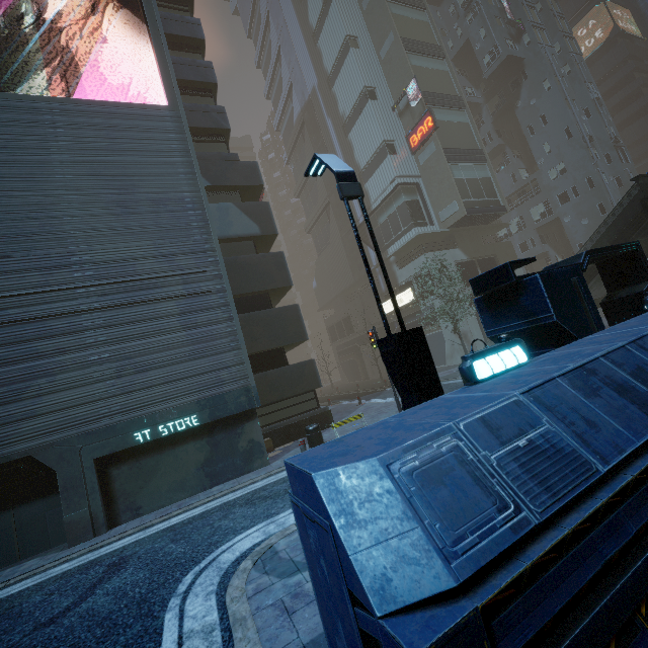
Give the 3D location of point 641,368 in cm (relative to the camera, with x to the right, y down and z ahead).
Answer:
(396, 55, 404)

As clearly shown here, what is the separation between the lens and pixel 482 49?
124 ft

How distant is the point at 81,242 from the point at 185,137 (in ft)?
20.3

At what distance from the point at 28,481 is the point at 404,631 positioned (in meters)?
12.6

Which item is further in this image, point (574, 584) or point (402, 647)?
point (574, 584)

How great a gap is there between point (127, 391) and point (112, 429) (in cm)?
122

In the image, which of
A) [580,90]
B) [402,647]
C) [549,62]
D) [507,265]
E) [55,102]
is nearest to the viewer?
[402,647]

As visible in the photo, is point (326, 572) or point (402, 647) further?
point (326, 572)

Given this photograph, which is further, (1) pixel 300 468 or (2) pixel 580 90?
(2) pixel 580 90

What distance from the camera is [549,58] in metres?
34.9

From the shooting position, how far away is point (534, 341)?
24.8 ft

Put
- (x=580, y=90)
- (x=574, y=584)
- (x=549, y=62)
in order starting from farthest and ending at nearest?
(x=580, y=90), (x=549, y=62), (x=574, y=584)

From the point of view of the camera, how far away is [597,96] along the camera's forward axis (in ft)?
122

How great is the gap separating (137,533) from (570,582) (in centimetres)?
1046

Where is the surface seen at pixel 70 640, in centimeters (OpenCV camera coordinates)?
(-385, 480, 492)

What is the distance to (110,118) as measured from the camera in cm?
1265

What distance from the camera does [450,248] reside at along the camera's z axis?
31.6 meters

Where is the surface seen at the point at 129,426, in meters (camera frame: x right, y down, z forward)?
(-6.29, 3.32, 10.46)

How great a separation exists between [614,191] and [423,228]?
2203cm

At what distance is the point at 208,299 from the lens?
40.7ft

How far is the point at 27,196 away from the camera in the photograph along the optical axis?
431 inches

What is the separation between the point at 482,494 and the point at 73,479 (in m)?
11.7

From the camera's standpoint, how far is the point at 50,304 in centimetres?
1045
